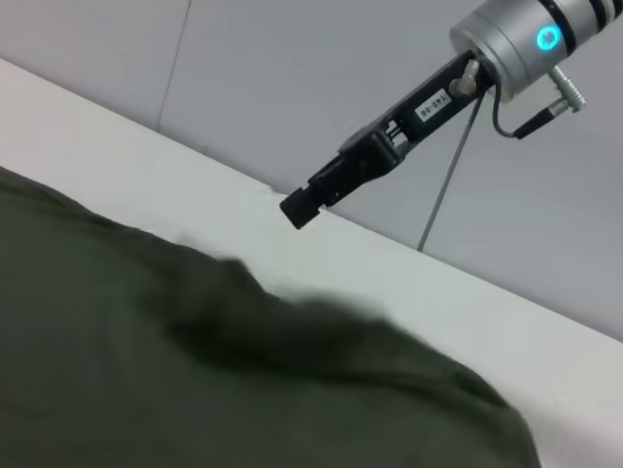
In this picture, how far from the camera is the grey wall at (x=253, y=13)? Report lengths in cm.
92.4
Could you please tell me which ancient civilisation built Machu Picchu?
The Inca
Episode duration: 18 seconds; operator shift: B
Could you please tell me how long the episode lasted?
The episode lasted 18 seconds.
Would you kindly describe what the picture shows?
A silver and black robot arm with a glowing blue ring reaches over a dark green cloth on a white surface, with a grey panelled wall behind.
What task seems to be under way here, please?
Possibly handling or folding fabric
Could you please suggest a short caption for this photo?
Robot gripper above dark green cloth
